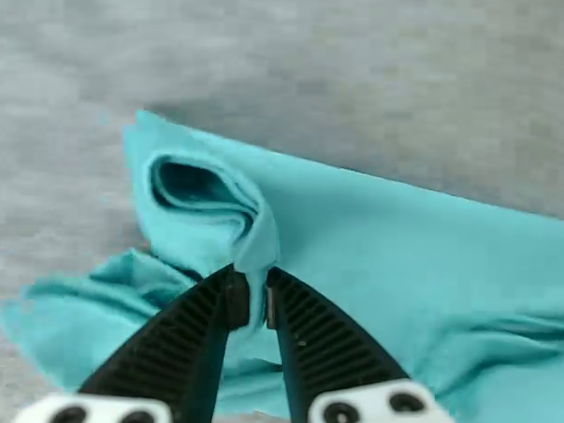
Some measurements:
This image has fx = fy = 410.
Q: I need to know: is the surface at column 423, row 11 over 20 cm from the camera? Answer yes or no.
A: No.
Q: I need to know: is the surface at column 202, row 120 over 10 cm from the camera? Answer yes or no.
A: Yes.
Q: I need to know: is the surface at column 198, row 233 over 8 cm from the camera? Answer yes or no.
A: Yes.
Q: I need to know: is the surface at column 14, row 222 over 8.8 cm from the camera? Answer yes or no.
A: Yes.
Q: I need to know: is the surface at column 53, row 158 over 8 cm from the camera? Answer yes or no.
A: Yes.
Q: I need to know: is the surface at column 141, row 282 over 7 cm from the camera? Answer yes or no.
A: Yes.
